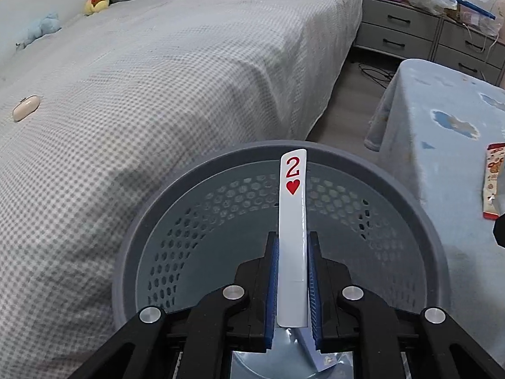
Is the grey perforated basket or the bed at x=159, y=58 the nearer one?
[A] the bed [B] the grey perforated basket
B

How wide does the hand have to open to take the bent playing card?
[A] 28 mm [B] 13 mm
B

